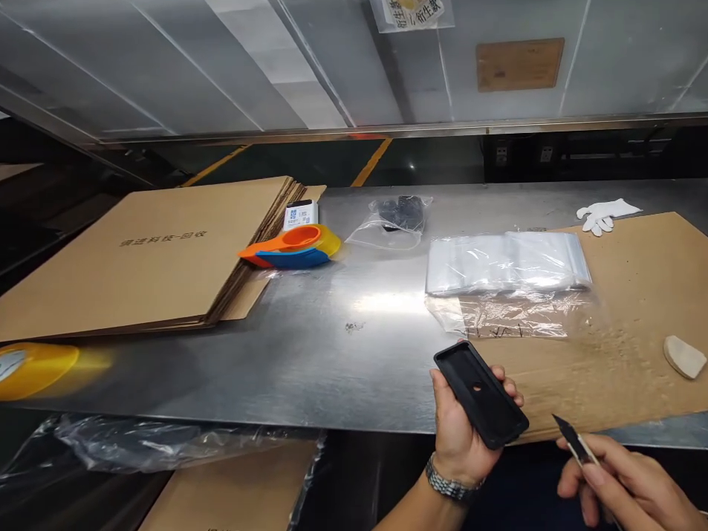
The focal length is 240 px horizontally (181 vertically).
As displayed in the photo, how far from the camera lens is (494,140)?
2.120 feet

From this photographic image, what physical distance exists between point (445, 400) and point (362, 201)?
659mm

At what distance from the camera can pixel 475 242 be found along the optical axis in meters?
0.432

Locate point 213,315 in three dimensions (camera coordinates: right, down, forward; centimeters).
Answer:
(-22.6, 12.3, 60.7)

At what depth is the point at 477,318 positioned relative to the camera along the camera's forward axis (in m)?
0.362

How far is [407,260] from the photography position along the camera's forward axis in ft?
1.716

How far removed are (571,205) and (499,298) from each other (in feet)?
1.226

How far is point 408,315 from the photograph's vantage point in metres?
0.435

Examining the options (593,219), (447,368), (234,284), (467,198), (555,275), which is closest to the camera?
(447,368)

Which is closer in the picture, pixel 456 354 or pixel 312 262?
pixel 456 354

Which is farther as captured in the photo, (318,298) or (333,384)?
(318,298)

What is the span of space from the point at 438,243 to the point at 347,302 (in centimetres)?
23.7

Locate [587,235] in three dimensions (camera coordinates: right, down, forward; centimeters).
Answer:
(45.6, -8.5, 34.4)

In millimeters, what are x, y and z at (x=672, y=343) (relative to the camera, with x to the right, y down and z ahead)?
(430, 157, 180)

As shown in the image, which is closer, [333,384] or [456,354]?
[456,354]

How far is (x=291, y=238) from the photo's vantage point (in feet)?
2.071

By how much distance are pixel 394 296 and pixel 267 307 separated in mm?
254

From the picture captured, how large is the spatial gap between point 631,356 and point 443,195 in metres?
0.606

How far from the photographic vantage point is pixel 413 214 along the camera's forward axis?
21.02 inches

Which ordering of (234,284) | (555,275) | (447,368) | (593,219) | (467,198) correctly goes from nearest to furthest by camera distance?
(447,368) < (555,275) < (593,219) < (467,198) < (234,284)

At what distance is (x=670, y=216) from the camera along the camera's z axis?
27.2cm

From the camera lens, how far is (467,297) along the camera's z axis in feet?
1.290

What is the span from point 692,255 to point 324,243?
765mm
